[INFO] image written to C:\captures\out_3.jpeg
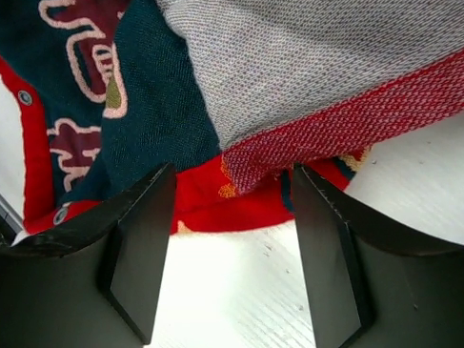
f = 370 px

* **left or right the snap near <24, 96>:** left
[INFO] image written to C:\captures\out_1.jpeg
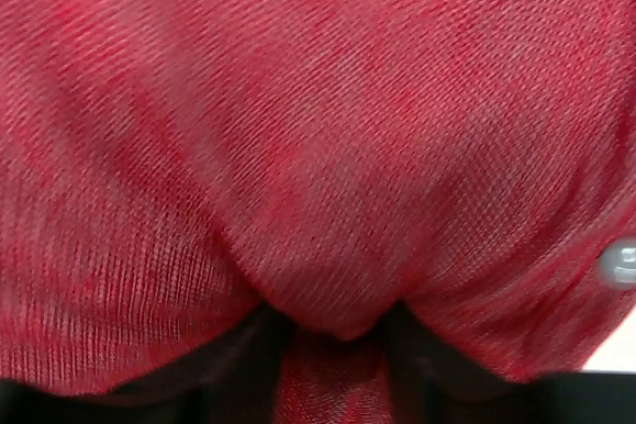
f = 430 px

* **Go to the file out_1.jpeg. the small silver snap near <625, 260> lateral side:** right
